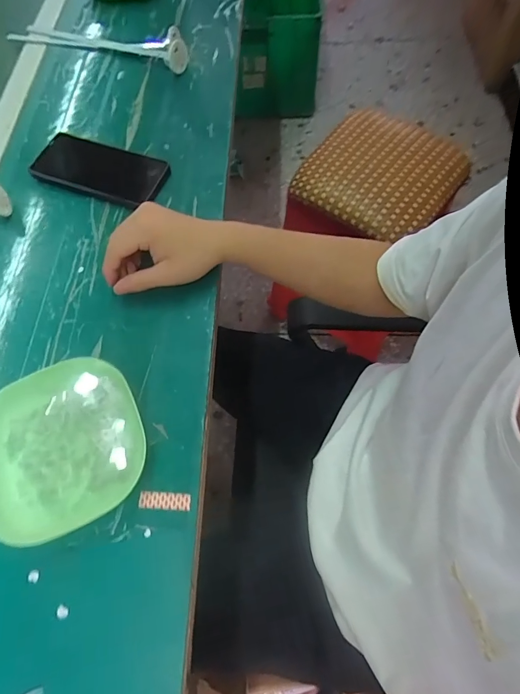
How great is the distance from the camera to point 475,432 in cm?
24.5

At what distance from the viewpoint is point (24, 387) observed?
1.188ft

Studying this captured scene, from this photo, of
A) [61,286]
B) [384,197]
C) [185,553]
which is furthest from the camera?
[384,197]

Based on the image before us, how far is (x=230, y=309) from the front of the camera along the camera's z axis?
1287mm

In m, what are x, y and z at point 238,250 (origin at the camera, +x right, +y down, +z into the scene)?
(-0.023, -0.102, 0.419)

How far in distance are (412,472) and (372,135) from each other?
27.92 inches

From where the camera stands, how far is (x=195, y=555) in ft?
1.070

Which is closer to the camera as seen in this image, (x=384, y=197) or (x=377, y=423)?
(x=377, y=423)

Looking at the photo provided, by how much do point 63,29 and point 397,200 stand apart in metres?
0.624

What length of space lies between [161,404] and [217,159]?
12.83 inches

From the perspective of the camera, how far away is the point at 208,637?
539 mm

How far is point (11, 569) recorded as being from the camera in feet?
1.064

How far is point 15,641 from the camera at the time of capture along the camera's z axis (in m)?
0.304

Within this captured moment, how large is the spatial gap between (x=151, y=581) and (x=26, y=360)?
25.2 centimetres

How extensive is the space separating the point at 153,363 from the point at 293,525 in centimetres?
39.9

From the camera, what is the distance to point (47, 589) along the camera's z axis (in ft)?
1.044

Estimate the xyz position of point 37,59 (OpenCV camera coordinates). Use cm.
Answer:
(-35.2, -45.5, 62.5)

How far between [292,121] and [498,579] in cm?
172.1

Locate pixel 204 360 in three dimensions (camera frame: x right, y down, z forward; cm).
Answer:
(-5.6, 1.4, 40.0)

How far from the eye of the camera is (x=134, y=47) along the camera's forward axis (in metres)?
0.585

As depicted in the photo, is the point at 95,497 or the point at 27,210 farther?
the point at 27,210

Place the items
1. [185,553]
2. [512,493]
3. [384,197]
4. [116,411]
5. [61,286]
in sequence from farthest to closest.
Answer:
[384,197] → [61,286] → [116,411] → [185,553] → [512,493]

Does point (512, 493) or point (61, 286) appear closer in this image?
point (512, 493)
